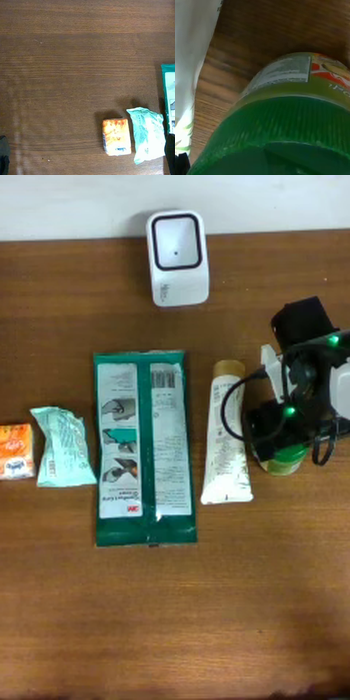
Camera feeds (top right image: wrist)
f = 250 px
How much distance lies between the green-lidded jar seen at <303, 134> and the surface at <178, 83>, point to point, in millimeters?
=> 68 millimeters.
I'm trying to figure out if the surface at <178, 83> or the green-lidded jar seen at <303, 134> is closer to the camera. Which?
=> The green-lidded jar seen at <303, 134>.
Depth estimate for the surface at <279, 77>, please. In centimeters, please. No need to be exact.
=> 9 centimeters.
